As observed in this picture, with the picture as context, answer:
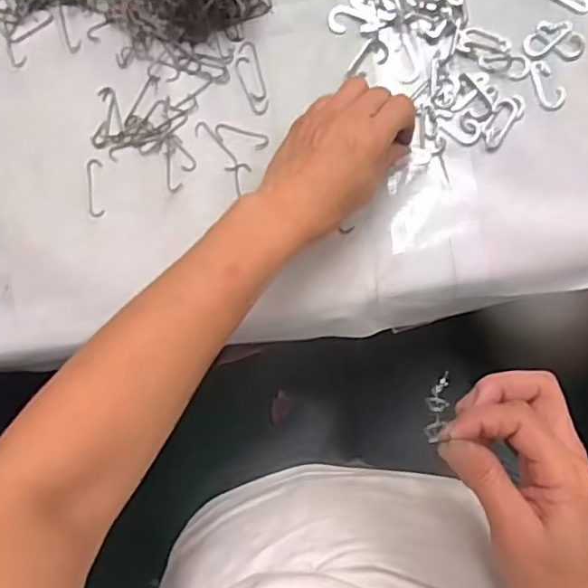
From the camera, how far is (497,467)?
301 mm

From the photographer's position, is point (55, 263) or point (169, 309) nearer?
point (169, 309)

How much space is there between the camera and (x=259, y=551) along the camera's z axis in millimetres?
394

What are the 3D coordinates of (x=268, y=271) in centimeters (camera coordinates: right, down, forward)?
(-1.5, -1.3, 36.7)

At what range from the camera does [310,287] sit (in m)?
0.47

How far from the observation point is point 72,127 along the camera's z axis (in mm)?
475

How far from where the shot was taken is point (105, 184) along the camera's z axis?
475 millimetres

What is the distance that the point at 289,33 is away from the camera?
1.513ft

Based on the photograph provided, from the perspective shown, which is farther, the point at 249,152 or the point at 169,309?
the point at 249,152

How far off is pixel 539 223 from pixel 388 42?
173 millimetres

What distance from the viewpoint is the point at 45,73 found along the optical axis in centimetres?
47.9

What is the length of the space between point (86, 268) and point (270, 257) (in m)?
0.18

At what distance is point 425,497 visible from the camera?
0.41 metres

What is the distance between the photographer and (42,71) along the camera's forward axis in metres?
0.48

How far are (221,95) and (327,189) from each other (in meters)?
0.14

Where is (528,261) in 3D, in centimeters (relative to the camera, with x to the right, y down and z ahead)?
(17.4, -2.3, 45.0)

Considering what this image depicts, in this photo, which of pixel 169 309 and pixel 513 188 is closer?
pixel 169 309

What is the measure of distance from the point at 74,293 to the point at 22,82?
164mm

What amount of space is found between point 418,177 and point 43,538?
13.19 inches

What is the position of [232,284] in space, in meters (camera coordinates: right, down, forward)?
(-0.034, -0.005, 0.353)

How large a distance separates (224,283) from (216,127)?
0.17 m
